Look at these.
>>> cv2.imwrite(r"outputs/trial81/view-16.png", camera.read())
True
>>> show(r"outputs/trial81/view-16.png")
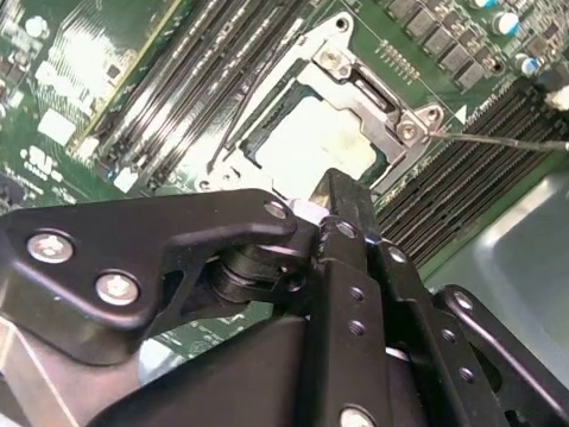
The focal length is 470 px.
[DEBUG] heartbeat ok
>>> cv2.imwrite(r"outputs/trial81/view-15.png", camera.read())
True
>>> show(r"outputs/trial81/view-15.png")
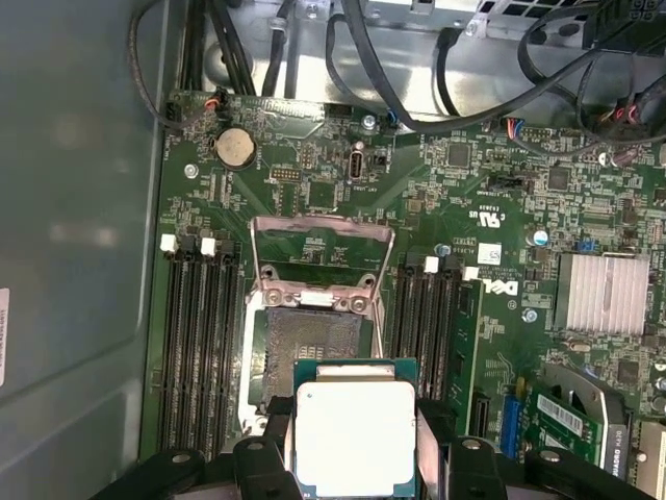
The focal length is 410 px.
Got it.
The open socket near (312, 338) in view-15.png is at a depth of 227 millimetres.
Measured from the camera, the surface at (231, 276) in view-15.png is 226 millimetres away.
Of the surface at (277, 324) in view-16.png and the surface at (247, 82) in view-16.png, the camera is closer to the surface at (277, 324) in view-16.png.
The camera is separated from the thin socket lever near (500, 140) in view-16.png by 209 millimetres.
